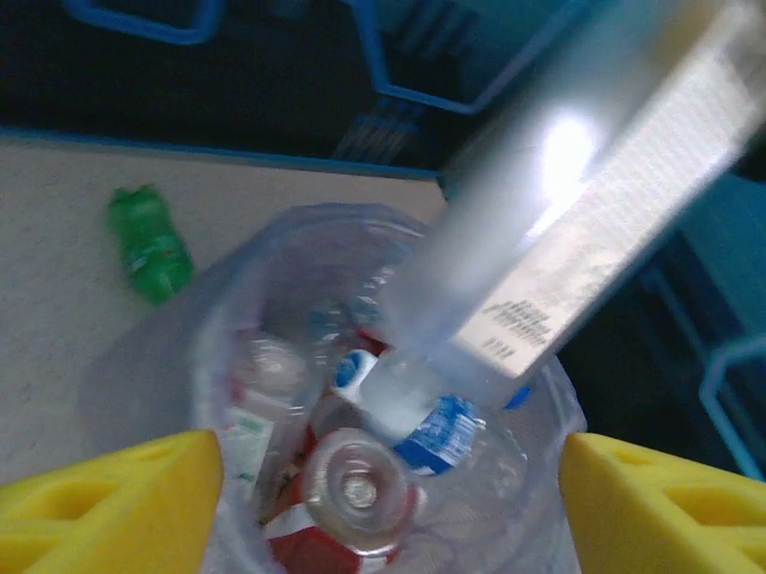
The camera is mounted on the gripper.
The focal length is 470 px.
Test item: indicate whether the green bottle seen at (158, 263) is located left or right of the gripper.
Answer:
Left.
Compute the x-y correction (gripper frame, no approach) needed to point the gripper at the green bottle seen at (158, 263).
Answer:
Left by 23.0 cm, down by 11.6 cm.
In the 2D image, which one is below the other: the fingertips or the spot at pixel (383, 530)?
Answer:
The spot at pixel (383, 530).
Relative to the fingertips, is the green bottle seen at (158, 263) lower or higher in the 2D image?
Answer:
Higher.
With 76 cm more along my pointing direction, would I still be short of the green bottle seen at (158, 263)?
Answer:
No.
